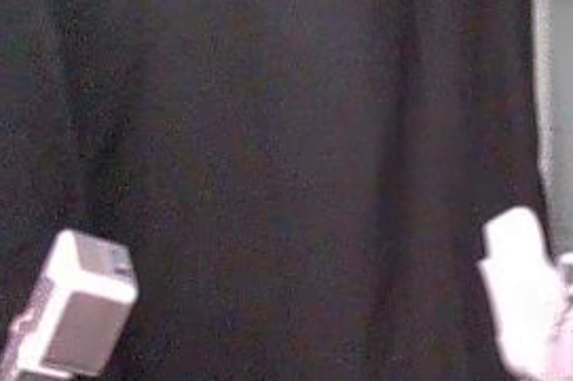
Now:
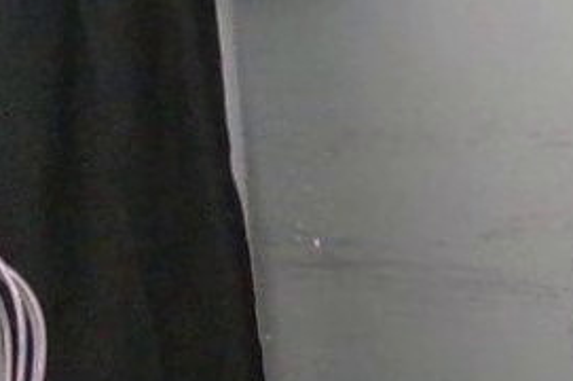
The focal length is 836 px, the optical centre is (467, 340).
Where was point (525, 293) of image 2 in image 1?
out of view
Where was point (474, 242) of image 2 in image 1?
out of view
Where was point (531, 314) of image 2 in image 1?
out of view
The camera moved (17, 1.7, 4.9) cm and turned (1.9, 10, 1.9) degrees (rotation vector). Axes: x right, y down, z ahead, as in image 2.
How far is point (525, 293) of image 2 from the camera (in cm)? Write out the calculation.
In image 1: out of view, so can't triangulate
Depth by eye ≈ 78.5 cm
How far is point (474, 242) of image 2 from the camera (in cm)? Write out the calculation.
In image 1: out of view, so can't triangulate
Depth by eye ≈ 80.4 cm
